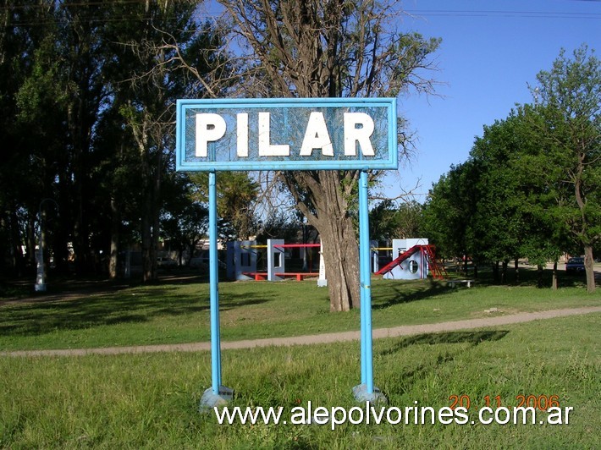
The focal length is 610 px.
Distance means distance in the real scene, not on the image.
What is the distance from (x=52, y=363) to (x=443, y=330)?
325 inches

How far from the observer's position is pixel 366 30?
783 inches

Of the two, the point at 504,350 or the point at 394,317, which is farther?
the point at 394,317

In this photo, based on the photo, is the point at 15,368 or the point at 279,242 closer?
the point at 15,368

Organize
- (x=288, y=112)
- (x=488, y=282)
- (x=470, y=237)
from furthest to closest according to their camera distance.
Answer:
(x=488, y=282) → (x=470, y=237) → (x=288, y=112)

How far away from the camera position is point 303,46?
18719mm

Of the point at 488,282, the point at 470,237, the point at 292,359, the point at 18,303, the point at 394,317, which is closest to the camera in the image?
the point at 292,359

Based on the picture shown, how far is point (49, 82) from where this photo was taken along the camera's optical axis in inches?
1227

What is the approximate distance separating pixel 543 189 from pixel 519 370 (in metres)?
21.5

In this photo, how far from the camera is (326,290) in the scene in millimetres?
30438

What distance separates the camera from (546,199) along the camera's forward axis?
84.5ft

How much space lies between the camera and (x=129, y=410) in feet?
19.2

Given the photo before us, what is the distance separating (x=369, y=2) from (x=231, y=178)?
3071cm

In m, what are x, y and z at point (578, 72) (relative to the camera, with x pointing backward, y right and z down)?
(-24.06, 10.92, -6.00)

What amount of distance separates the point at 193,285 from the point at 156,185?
8114 millimetres

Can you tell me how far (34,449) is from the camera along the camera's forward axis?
5172mm

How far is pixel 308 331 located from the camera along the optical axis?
14.8 metres

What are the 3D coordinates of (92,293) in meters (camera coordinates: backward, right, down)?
(-32.19, -10.92, 3.62)

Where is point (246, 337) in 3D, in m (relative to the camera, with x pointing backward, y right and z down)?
(-13.88, -1.22, 2.56)

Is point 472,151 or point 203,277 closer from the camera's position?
point 472,151

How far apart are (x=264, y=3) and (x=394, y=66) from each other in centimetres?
474

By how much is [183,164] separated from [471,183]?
27465mm

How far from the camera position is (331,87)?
63.4 feet
